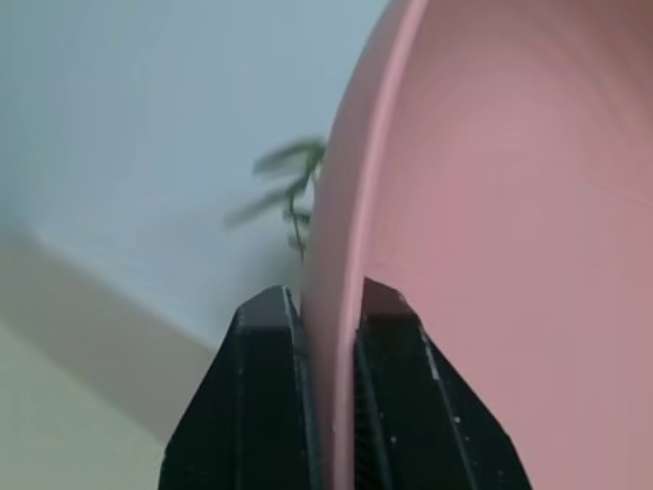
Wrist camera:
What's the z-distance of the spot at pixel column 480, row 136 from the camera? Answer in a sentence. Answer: The depth is 5.9 inches.
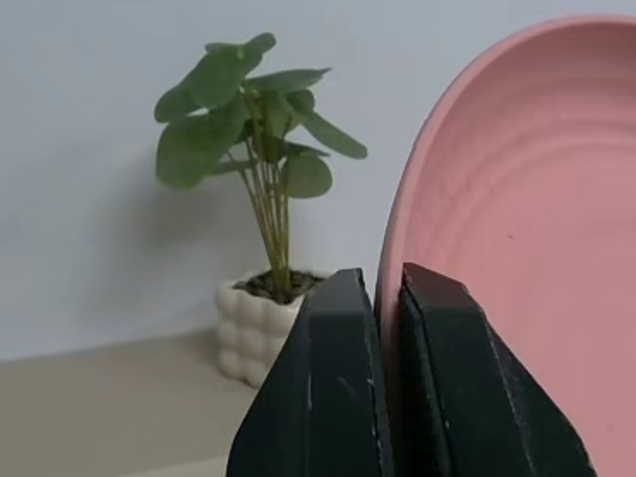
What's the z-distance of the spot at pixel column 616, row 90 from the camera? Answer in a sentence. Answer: The depth is 6.6 inches.
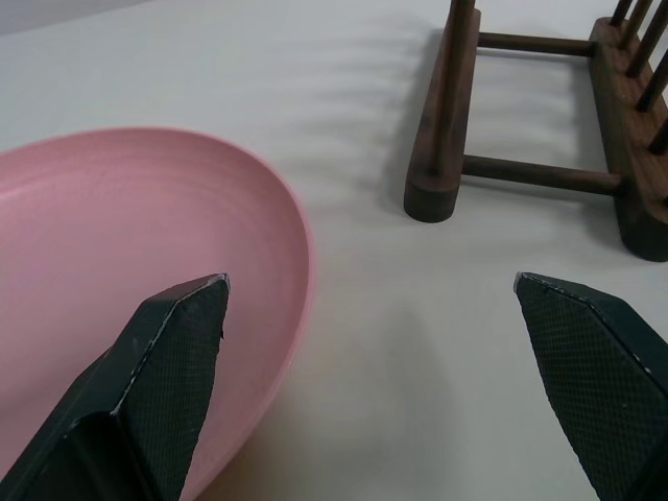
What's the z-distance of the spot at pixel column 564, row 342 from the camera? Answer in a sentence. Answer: The depth is 3.2 inches.
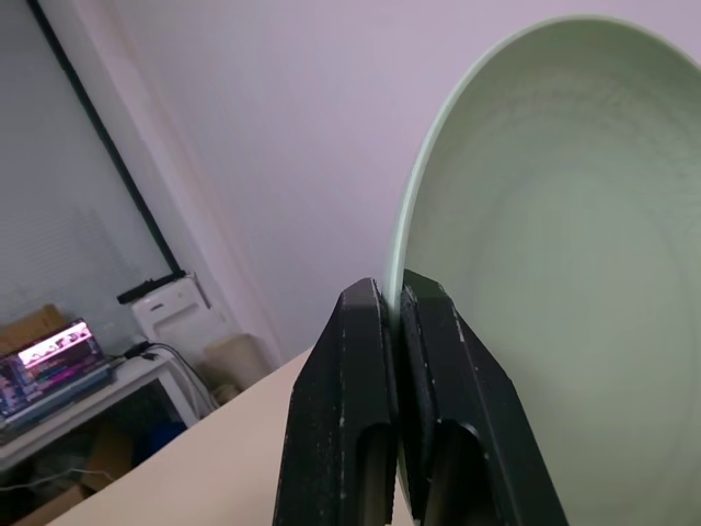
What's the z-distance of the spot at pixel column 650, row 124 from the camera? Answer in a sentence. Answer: The depth is 5.9 inches.
